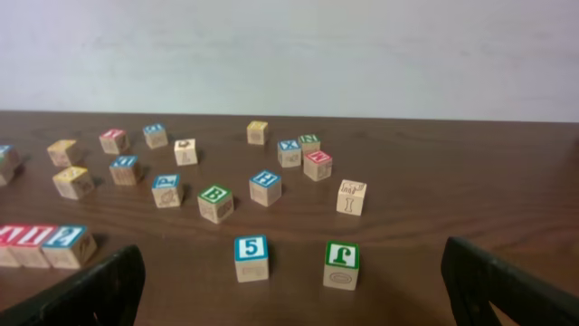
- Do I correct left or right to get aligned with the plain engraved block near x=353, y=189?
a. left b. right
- b. right
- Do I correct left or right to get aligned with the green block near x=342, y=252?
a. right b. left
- a. right
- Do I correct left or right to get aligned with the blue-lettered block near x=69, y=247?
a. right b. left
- b. left
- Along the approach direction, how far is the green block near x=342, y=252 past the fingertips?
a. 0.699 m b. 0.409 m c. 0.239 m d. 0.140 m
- d. 0.140 m
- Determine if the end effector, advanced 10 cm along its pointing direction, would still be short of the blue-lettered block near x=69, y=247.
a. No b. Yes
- b. Yes
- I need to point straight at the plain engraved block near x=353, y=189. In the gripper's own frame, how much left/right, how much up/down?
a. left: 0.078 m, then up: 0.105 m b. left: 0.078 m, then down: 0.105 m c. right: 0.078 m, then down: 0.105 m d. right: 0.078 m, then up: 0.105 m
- c. right: 0.078 m, then down: 0.105 m
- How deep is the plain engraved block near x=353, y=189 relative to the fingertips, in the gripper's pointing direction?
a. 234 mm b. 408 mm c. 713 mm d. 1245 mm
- a. 234 mm
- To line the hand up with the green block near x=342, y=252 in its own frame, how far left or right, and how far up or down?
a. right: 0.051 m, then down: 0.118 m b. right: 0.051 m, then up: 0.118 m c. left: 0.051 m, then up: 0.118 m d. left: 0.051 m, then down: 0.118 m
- a. right: 0.051 m, then down: 0.118 m
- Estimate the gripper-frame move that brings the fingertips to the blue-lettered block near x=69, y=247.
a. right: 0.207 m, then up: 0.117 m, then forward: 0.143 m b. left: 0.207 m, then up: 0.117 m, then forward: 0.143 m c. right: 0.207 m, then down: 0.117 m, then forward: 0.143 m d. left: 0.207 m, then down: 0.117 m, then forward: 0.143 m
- d. left: 0.207 m, then down: 0.117 m, then forward: 0.143 m
